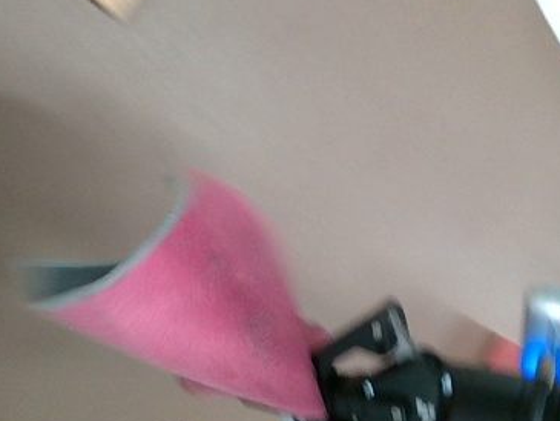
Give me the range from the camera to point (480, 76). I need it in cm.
74.7
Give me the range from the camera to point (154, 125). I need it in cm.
55.3
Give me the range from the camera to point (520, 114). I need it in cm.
81.5
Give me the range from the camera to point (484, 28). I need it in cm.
72.3
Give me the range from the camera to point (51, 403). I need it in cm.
58.6
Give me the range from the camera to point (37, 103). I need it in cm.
49.9
